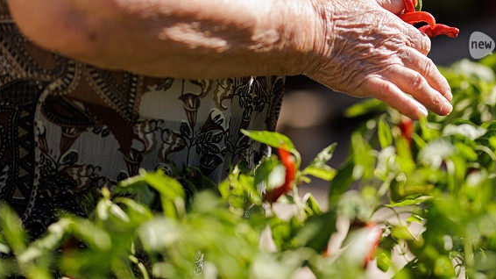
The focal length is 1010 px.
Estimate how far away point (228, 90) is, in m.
1.088
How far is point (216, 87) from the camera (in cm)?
107.5
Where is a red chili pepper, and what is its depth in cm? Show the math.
Pixel: (286, 177)
Opposite edges: (273, 202), (290, 153)
Apparent size = √((290 − 273)² + (202 − 153)²) = 52 px
Actual size ≈ 5.3 cm
Distance = focal length × actual size / apparent size = 1010 × 5.3 / 52 = 102.9 cm
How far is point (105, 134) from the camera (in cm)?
103.7
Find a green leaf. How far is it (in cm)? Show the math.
Pixel: (271, 139)
Opposite edges: (242, 131), (293, 146)
Apparent size = √((293 − 242)² + (146 − 131)²) = 53 px
Actual size ≈ 5.1 cm
Distance = focal length × actual size / apparent size = 1010 × 5.1 / 53 = 97.2 cm
